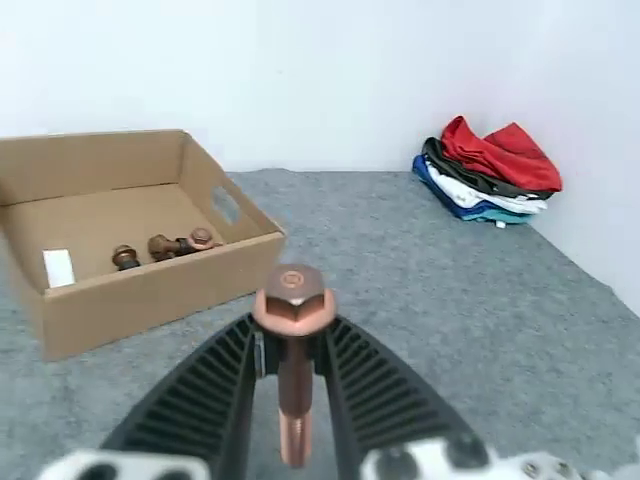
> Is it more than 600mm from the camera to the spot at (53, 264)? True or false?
False.
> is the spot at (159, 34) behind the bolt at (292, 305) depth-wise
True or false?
True.
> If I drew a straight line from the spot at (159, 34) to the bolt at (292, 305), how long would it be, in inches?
Approx. 16.3in.
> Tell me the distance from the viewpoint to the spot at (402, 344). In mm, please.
Approx. 433mm.
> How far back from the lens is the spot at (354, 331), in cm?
Approx. 11.3cm.
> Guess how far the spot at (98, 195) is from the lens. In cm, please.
Approx. 45.8cm.
